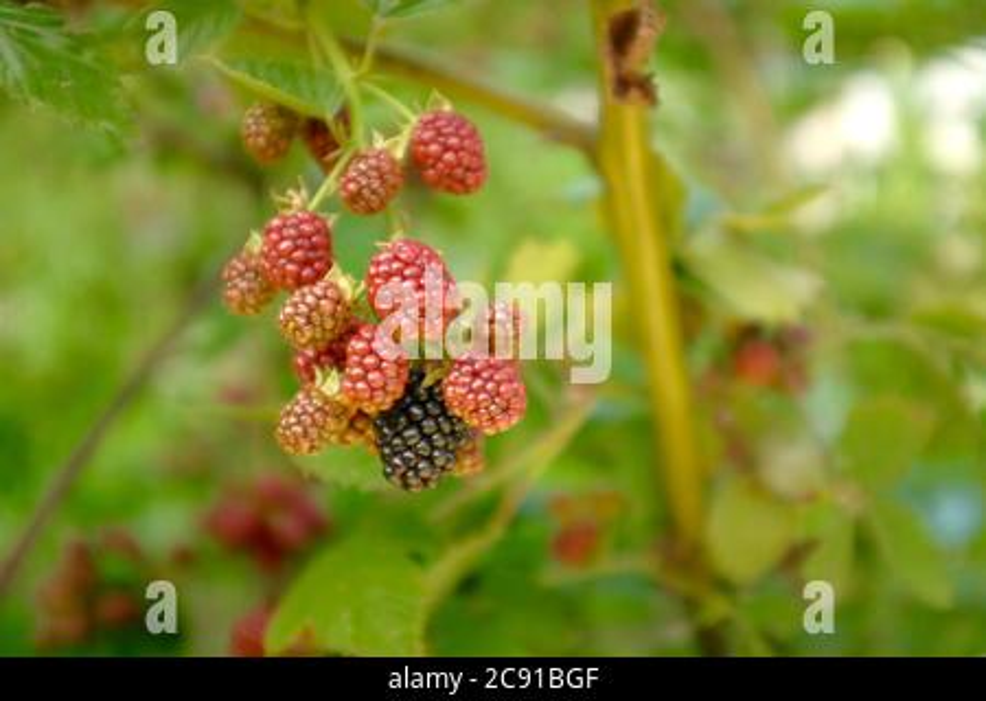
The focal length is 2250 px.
Report the point-to-point distance between the cluster of berries on stem at x=375, y=307 and the green leaf at x=353, y=601. In cm, please.
9.9

distance the spot at pixel x=84, y=561 and the red berry at x=413, y=285
In cm, please.
26.0

Estimate the distance from the camera to the berry stem at x=329, y=180. In cm, please.
41.2

Between the green leaf at x=353, y=601 and the spot at pixel x=724, y=351, which is nearer the lens?
green leaf at x=353, y=601

If you stretched a string from the berry stem at x=329, y=180 straight to the ripe black blackberry at x=419, y=437, how long would it be? In cm, please.
5.0

Tell me the distance between the spot at pixel x=739, y=351 and the spot at pixel x=277, y=268. In cm, please.
23.6

depth from camera for the ripe black blackberry at x=419, y=437
In cm, please.
40.7

